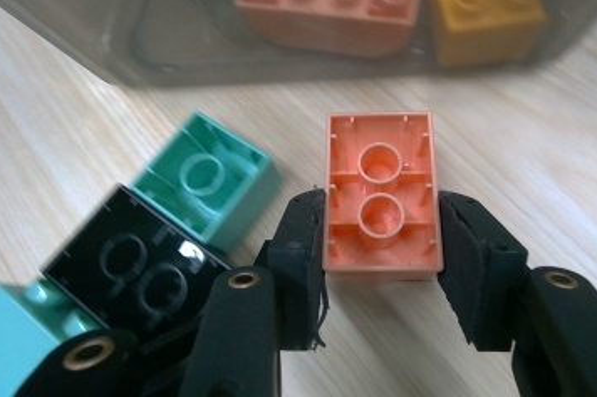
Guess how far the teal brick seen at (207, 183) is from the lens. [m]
0.117 metres.

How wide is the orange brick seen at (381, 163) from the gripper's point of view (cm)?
Probably around 2.8 centimetres.

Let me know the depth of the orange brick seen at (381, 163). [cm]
It's roughly 10.2 centimetres from the lens.

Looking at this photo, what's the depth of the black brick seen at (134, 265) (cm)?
Around 10.3 centimetres.

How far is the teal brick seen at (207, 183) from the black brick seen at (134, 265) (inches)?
Around 1.2 inches, point to point.

